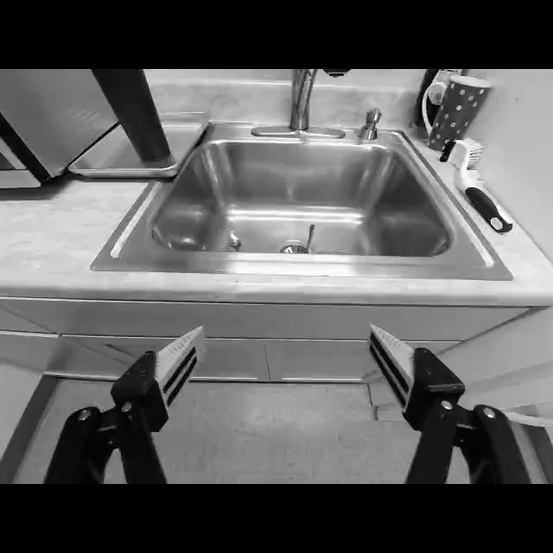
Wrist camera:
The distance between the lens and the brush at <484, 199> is 378 millimeters.
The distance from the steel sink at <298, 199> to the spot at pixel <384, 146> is 270 millimeters.
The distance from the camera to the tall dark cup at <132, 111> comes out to 392 millimeters.
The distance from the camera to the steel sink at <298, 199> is 667 millimeters.
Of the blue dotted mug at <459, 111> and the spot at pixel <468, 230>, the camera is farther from the blue dotted mug at <459, 111>.
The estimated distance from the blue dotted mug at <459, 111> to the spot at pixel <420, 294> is 486 millimeters.
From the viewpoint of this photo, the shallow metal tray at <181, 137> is 549 millimeters away.
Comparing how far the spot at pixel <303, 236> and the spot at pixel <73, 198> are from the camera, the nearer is the spot at pixel <73, 198>.
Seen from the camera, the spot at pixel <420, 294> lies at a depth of 295 millimeters.
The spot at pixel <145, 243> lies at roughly 329 millimeters from the camera.
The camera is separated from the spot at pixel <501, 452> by 81 millimeters.
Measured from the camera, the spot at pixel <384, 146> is 553 millimeters away.
